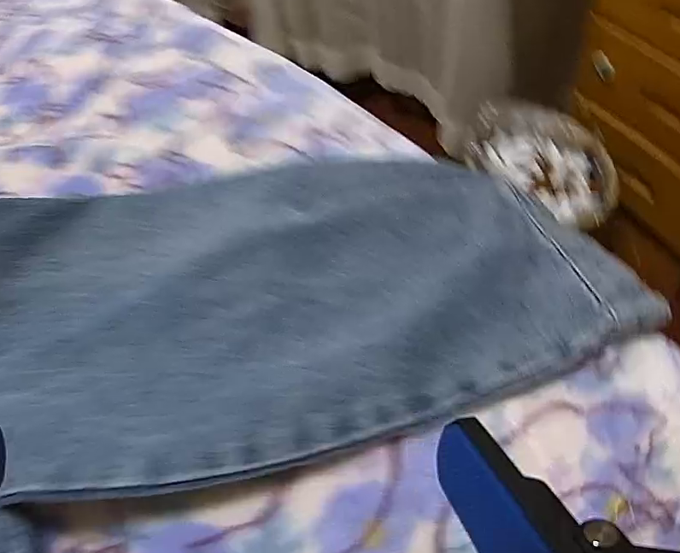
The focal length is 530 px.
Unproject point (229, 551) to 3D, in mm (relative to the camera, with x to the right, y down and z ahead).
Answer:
(-42, 118, 199)

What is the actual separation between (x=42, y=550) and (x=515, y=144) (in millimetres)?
748

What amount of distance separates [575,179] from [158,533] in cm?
69.6

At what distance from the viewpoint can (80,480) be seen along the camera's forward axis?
18.7 cm

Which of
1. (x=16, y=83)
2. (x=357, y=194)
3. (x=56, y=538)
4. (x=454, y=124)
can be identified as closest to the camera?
(x=56, y=538)

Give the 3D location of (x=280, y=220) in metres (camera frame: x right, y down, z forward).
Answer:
(-0.032, -0.031, 0.284)

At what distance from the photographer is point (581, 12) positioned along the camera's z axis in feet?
2.575

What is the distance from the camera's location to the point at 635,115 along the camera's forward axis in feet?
2.331

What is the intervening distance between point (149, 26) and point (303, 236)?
0.984 feet

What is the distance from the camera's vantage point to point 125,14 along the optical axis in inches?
17.64

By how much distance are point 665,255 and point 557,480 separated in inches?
30.52

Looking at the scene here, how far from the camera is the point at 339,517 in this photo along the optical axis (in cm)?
20.4

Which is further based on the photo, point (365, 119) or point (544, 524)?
point (365, 119)

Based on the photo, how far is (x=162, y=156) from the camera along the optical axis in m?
0.335

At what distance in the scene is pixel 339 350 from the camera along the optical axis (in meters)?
0.238

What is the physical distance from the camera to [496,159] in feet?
2.420

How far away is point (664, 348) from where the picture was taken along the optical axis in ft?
0.779

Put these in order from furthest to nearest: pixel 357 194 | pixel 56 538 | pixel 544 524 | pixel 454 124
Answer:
1. pixel 454 124
2. pixel 357 194
3. pixel 56 538
4. pixel 544 524

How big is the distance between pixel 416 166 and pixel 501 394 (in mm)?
147

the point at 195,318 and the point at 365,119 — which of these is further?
the point at 365,119

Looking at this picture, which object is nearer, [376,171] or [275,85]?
[376,171]

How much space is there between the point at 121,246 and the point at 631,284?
0.953ft

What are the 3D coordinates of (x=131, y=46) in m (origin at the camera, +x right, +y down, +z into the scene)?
(-0.180, -0.210, 0.414)
